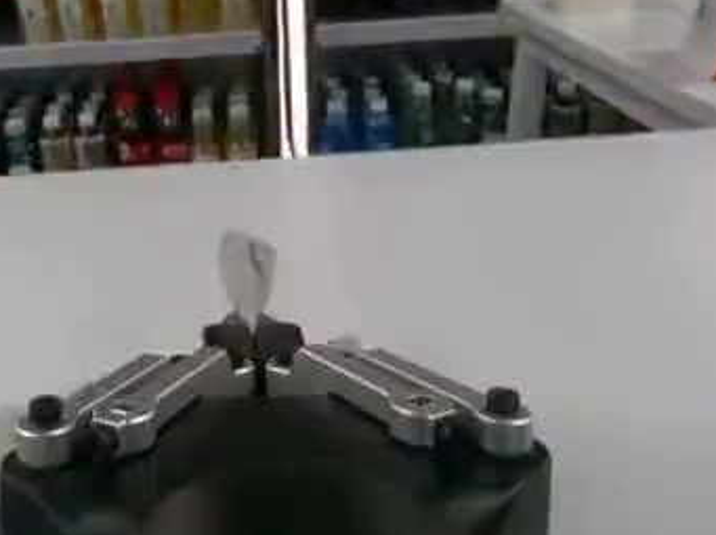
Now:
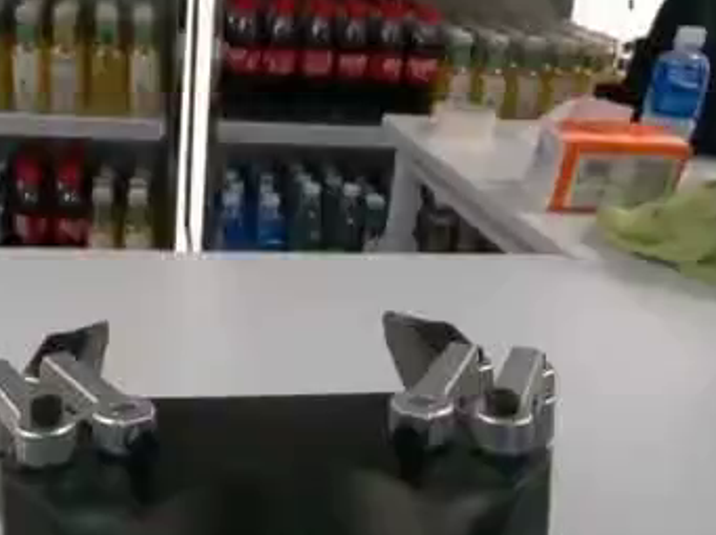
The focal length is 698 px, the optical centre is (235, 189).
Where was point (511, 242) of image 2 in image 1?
[665, 118]
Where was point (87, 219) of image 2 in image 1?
[188, 141]
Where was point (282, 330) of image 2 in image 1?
[421, 233]
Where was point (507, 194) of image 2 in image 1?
[658, 67]
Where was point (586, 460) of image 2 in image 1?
out of view
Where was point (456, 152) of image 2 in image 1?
[591, 28]
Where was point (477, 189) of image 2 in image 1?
[625, 65]
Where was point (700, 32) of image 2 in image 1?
out of view
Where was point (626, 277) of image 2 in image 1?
out of view
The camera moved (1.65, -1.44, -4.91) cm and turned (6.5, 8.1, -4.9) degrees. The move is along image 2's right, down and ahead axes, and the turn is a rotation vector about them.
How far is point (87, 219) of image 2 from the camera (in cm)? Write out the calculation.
Same point in image 1: (188, 141)
Lens distortion: small
Without the rotation = (188, 141) rotated by (-6.5, -8.1, 4.9) degrees = (88, 212)
Shift in y = 212 - 219 = -7 px, too small to triangulate
Depth ≈ 135.9 cm
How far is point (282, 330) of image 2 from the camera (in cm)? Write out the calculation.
Same point in image 1: (421, 233)
Lens distortion: small
Without the rotation = (421, 233) rotated by (-6.5, -8.1, 4.9) degrees = (313, 323)
Shift in x = 313 - 282 = 31 px
Pixels from centre = 313 - 235 = 78 px
Depth = (focal length × move right - pixels from centre × move ahead) / shift = (698 × 1.65 - 78 × (-4.91)) / 31 = (1151.7 - (-382.98)) / 31 = 1534.68 / 31 = 49.5 cm
